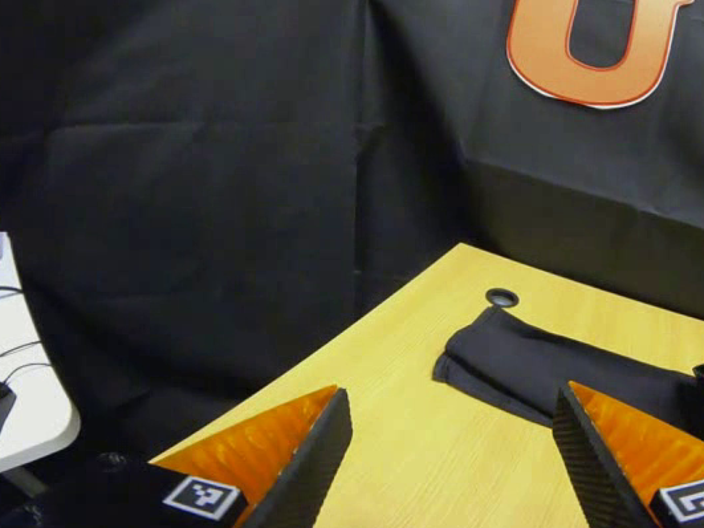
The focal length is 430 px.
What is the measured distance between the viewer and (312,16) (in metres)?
0.630

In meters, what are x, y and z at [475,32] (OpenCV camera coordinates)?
(0.191, -0.456, 0.612)

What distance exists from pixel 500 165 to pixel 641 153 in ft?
0.804

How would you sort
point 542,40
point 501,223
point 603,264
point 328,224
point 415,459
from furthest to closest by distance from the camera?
point 328,224
point 501,223
point 603,264
point 542,40
point 415,459

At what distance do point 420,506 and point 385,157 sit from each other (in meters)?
0.692

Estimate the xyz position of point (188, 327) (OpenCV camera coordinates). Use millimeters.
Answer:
(-344, 150, 831)

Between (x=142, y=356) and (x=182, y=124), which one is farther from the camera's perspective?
(x=142, y=356)

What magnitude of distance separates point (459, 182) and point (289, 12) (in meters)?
0.473

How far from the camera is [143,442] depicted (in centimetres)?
89.4

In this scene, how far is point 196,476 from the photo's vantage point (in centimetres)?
9.6

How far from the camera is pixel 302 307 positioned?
3.029 ft

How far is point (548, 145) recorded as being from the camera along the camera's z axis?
2.025 ft

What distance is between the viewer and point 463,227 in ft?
2.660

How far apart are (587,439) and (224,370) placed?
914 mm

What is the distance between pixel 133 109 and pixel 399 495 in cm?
68.2

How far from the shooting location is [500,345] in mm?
497

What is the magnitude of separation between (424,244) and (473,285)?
0.245 m

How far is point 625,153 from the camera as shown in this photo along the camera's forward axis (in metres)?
0.543

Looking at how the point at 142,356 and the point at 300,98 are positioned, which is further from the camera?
the point at 142,356

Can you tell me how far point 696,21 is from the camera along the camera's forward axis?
38.3 cm

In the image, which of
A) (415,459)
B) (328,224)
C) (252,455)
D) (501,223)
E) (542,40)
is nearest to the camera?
(252,455)

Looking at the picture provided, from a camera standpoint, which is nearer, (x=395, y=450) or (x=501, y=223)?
(x=395, y=450)

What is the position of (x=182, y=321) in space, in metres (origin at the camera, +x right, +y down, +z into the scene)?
(-0.353, 0.136, 0.819)
